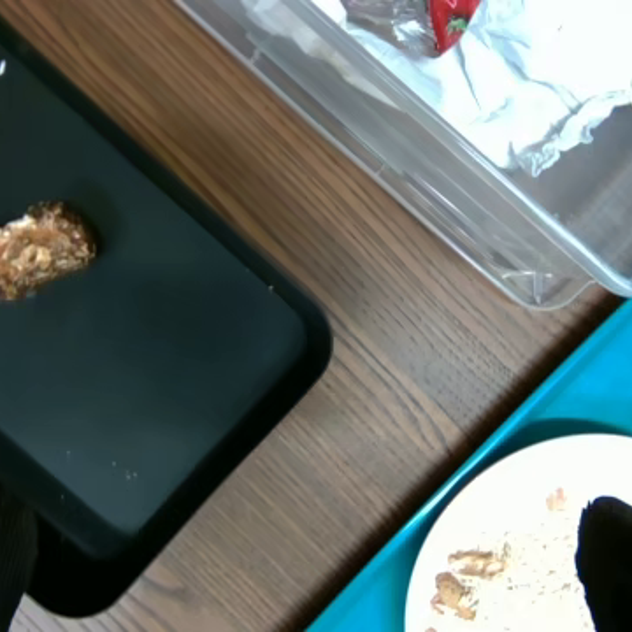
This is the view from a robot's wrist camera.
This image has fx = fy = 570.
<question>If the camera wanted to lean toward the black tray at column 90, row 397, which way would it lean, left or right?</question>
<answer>Left.</answer>
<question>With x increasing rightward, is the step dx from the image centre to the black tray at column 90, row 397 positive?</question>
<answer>No.</answer>
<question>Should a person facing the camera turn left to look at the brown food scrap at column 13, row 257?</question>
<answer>No.</answer>
